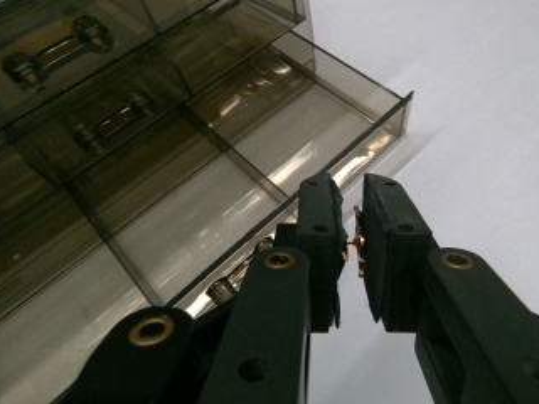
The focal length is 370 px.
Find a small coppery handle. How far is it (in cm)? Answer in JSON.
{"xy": [27, 68], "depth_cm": 12.2}
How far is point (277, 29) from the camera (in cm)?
19.5
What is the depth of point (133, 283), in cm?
17.2
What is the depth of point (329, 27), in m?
0.258
